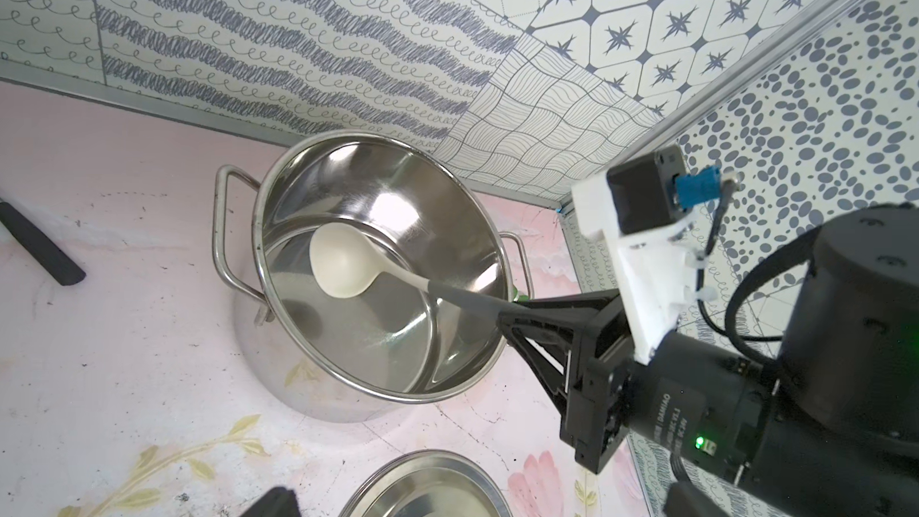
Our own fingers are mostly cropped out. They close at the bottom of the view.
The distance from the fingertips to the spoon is 35 centimetres.
